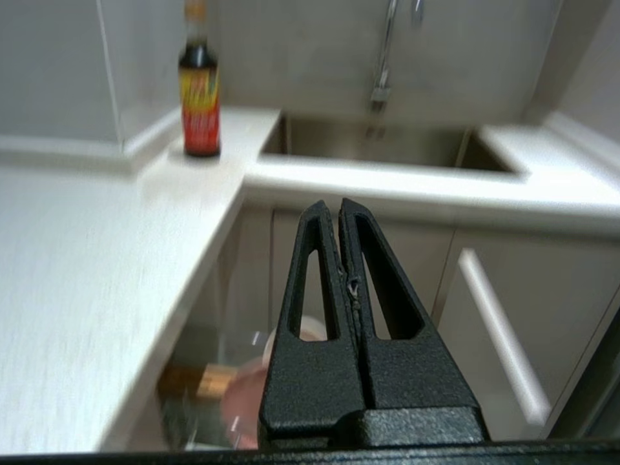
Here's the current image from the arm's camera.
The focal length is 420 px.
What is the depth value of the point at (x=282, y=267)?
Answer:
30.9 in
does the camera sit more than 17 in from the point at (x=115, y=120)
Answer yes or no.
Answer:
Yes
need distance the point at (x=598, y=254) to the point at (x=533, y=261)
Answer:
4.0 in
